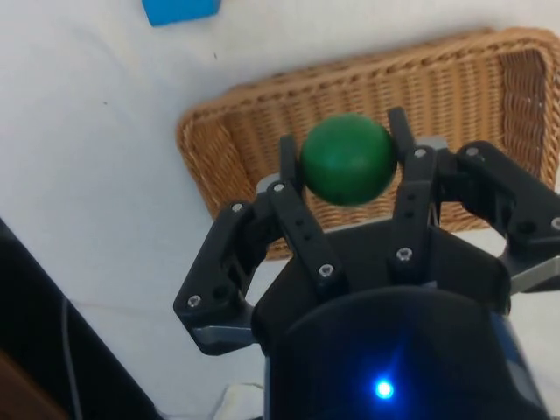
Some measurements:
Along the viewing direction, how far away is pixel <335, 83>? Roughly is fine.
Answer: From the lens, pixel <335, 83> is about 0.39 metres away.
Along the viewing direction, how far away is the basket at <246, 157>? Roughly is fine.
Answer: From the lens, the basket at <246, 157> is about 0.50 metres away.
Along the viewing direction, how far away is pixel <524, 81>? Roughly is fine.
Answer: From the lens, pixel <524, 81> is about 0.42 metres away.
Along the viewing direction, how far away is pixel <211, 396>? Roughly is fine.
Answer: From the lens, pixel <211, 396> is about 0.83 metres away.
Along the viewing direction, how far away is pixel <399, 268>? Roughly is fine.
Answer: From the lens, pixel <399, 268> is about 0.13 metres away.
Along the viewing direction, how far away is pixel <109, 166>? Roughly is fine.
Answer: From the lens, pixel <109, 166> is about 0.53 metres away.
